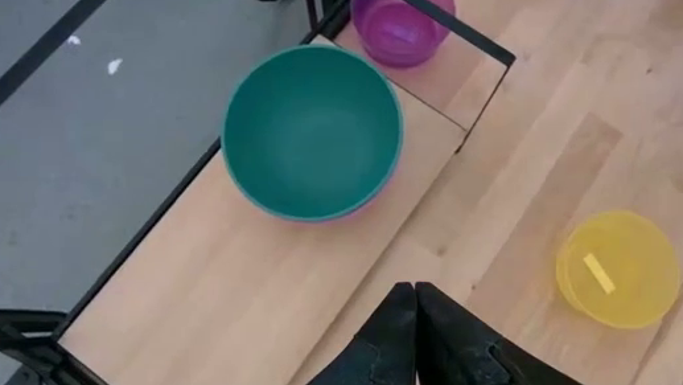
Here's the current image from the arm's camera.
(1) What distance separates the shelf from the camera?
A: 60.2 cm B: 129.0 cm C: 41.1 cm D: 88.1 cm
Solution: C: 41.1 cm
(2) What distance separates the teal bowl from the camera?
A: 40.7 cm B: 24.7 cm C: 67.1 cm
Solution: A: 40.7 cm
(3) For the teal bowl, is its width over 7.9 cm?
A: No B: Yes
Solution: B: Yes
